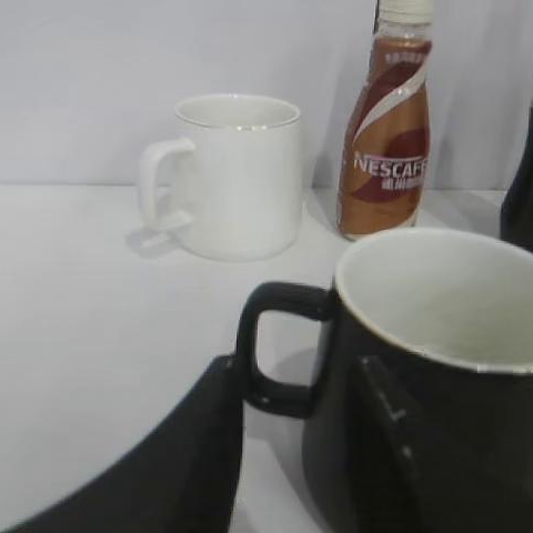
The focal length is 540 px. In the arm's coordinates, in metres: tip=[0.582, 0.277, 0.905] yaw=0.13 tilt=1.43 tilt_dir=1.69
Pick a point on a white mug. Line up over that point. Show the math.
White mug: pixel (231, 177)
Going straight down, the gripper lands: below the image
Offset right in the image ≈ -0.032 m
Offset up in the image ≈ 0.218 m
Image right, in the arm's axes = (cos(yaw), sin(yaw)) = (cos(0.13), sin(0.13)) = (0.992, 0.130)
Image up, in the arm's axes = (-sin(yaw), cos(yaw)) = (-0.130, 0.992)
Move = offset right · image right + offset up · image up = -0.032 · (0.992, 0.130) + 0.218 · (-0.130, 0.992) = (-0.060, 0.212) m
Goal = tip + move = (0.582, 0.277) + (-0.060, 0.212) = (0.522, 0.489) m
Length of the move = √((-0.060)² + 0.212²) = 0.220 m
Lined up already (within 0.02 m)? 0.220 ≥ 0.02, so no
